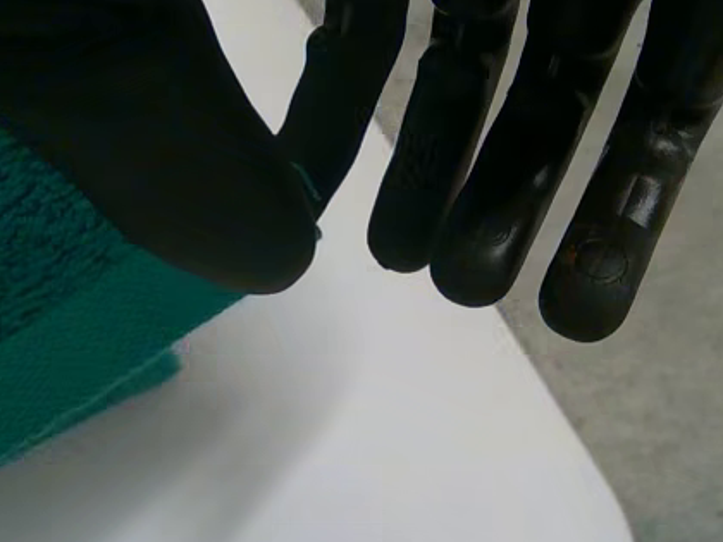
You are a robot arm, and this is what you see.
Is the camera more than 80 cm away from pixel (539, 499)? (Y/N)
N.
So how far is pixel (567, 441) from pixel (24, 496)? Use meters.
Around 0.445 m.
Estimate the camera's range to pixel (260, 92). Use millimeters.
Around 411 mm.
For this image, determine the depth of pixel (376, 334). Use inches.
Around 14.2 in.
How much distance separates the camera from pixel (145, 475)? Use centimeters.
Around 19.5 cm.
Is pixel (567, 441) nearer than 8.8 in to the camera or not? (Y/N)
N.
